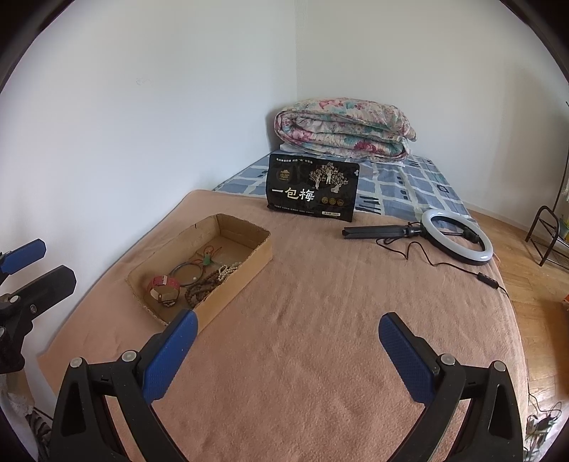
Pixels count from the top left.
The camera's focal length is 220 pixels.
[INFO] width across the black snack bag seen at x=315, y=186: 14.9 cm
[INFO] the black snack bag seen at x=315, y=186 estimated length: 23.5 cm
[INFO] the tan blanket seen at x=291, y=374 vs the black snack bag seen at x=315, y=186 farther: the black snack bag
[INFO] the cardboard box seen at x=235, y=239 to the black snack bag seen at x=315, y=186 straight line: 23.9 cm
